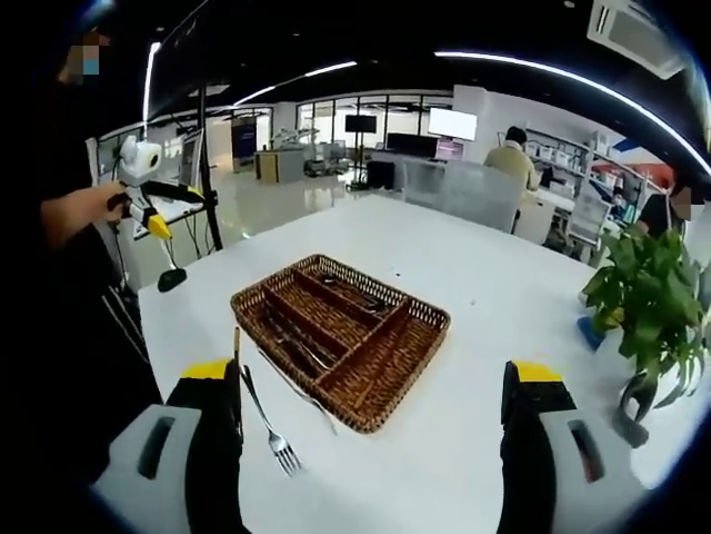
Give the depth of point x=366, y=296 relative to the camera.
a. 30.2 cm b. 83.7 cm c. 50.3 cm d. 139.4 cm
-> c
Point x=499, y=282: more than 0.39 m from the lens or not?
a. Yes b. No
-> a
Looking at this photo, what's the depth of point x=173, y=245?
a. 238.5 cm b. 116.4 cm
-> a
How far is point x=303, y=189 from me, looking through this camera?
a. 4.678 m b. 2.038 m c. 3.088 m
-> a
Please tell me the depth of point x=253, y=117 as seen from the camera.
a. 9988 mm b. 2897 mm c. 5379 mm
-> c
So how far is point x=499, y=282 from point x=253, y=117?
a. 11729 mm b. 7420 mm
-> b
